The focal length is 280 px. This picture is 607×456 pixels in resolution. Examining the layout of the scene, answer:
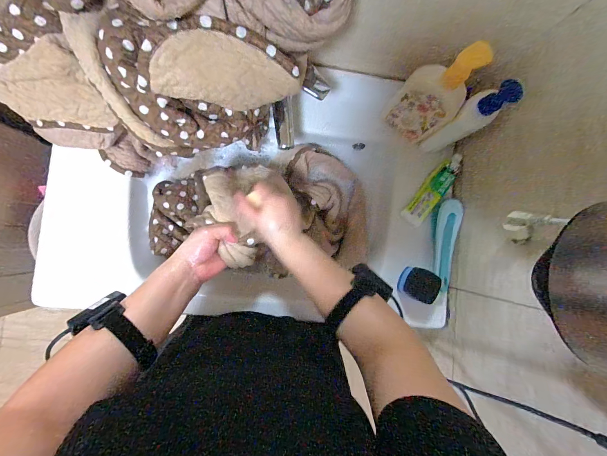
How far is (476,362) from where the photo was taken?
49.2 centimetres

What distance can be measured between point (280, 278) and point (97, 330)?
338 millimetres

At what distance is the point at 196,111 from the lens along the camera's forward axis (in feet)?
1.25

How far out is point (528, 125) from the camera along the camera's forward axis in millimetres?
469

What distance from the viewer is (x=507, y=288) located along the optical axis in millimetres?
456

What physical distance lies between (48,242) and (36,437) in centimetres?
38.4

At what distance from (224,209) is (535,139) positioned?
52.1cm

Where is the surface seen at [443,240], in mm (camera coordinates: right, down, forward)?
(288, 25, 567)

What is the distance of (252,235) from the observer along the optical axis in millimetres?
462

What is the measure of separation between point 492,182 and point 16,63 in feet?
2.54

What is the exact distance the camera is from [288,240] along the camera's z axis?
428mm

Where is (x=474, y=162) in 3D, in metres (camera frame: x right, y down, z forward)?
(0.351, -0.134, 0.566)

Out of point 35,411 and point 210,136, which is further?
point 210,136

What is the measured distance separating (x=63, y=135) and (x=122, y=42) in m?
0.23

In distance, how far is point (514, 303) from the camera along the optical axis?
44.0 cm

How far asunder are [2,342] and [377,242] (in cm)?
165.3

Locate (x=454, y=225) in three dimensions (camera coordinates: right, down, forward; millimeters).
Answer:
(312, -6, 569)

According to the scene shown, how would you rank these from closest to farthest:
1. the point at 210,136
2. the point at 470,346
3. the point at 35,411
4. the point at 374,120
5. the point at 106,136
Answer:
the point at 35,411
the point at 210,136
the point at 106,136
the point at 470,346
the point at 374,120

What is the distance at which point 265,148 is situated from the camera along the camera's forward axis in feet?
2.06

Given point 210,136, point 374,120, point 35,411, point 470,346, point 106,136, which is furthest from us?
point 374,120

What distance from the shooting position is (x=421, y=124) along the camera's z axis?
0.53m

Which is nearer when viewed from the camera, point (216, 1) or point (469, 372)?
point (216, 1)

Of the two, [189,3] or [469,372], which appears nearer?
[189,3]
